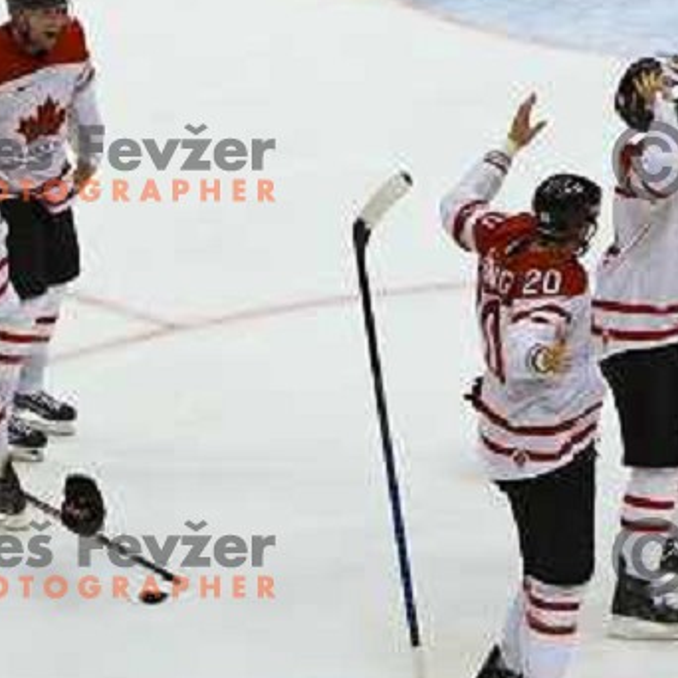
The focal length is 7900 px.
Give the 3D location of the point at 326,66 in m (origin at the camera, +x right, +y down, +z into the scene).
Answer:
(-0.04, -0.81, 23.53)

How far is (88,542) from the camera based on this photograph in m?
16.5

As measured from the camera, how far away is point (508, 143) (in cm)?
1487

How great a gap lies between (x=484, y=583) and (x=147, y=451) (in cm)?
166

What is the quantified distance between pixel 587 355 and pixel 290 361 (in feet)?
14.5

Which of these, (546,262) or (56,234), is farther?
(56,234)

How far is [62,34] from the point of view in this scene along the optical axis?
16637 millimetres

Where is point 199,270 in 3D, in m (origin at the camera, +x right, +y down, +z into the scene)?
(-0.36, -0.17, 20.08)

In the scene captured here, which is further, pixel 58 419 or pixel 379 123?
pixel 379 123

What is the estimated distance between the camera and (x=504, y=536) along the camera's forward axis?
16707mm

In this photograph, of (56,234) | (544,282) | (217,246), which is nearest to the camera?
(544,282)

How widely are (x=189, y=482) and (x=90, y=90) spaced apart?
3.00ft

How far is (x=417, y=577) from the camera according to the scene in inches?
639

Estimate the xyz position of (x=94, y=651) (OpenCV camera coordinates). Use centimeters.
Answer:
(-48, 61, 1551)

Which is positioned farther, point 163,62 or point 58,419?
point 163,62

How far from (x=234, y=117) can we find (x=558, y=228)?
8471 mm

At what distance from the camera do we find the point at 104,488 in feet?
56.4

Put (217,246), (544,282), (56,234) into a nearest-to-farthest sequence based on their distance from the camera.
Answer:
(544,282), (56,234), (217,246)

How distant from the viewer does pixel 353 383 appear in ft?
60.7

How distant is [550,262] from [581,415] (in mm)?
340

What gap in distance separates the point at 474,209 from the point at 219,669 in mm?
1223

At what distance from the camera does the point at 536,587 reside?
569 inches

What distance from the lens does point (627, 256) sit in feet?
51.0
